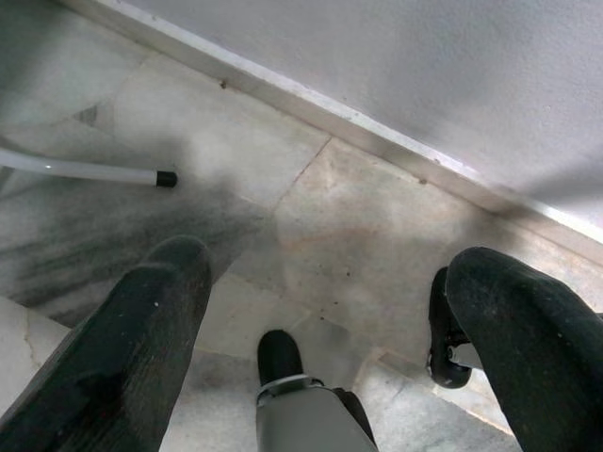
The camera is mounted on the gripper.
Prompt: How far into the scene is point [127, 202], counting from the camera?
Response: I'd say 66.5 cm.

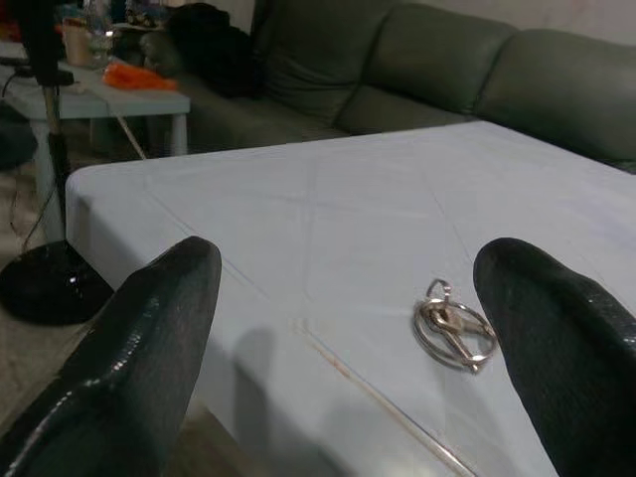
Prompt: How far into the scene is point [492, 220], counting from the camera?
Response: I'd say 36.4 cm.

